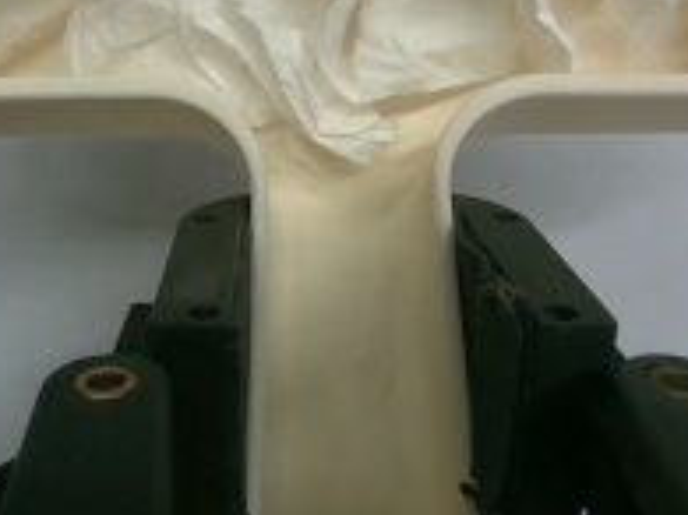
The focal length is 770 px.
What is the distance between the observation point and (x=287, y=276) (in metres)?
0.100

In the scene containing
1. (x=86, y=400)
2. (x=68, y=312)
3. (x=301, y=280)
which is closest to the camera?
(x=86, y=400)

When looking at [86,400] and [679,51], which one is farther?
[679,51]

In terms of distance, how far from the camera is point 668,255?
0.204m

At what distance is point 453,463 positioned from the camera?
0.285 feet

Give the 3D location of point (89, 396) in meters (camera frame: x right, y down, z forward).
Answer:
(-0.022, 0.012, 0.066)

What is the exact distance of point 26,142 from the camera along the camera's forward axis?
20.2 centimetres

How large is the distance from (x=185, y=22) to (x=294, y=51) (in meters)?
0.017

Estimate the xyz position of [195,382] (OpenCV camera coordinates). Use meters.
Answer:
(-0.014, 0.012, 0.073)

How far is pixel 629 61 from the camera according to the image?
4.51 inches

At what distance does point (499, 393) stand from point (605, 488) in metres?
0.013

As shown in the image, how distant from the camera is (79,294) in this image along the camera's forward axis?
18.0 centimetres

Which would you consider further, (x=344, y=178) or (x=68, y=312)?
(x=68, y=312)

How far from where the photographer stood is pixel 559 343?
0.243 feet

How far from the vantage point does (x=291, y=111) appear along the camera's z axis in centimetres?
10.5

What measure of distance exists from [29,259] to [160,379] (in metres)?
0.131

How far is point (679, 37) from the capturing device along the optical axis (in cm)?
11.5

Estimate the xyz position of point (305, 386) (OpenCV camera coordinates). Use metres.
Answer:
(-0.005, 0.016, 0.094)

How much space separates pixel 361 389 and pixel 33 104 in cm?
5.3

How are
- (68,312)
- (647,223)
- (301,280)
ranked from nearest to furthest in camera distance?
1. (301,280)
2. (68,312)
3. (647,223)

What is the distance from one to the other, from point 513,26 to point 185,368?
0.247 feet

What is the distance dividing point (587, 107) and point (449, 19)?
1.09 inches

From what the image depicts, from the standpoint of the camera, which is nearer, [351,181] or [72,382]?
[72,382]
